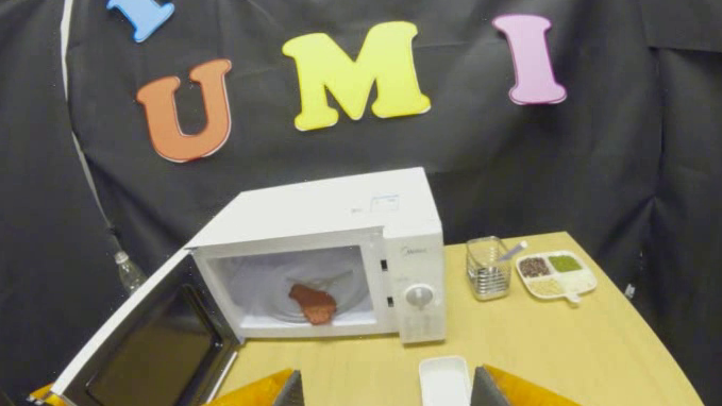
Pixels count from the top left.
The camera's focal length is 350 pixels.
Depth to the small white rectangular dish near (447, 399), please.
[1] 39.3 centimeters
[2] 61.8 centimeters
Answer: 1
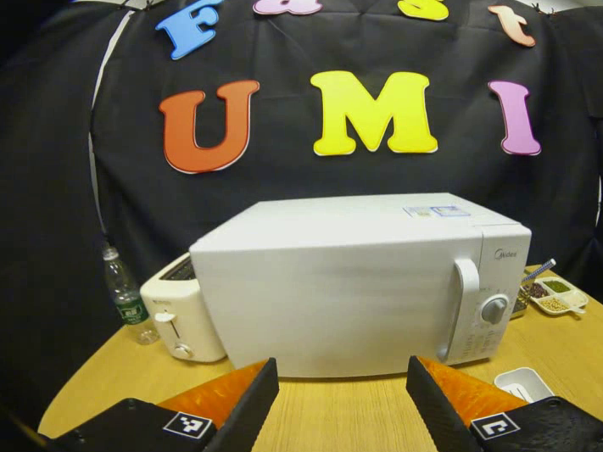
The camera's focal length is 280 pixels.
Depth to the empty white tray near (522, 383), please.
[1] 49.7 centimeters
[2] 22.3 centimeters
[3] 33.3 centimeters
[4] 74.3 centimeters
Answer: 2
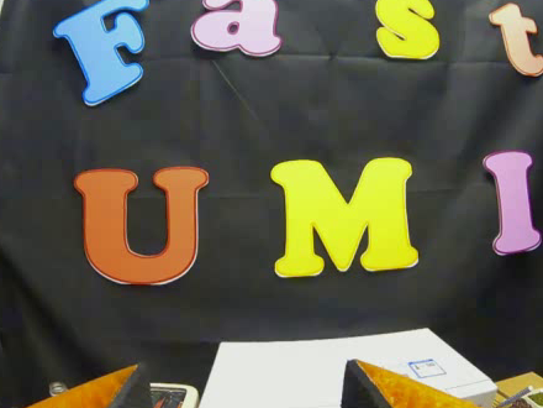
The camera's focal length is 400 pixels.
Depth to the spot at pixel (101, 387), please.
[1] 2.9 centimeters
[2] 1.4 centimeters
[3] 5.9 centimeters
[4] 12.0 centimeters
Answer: 4
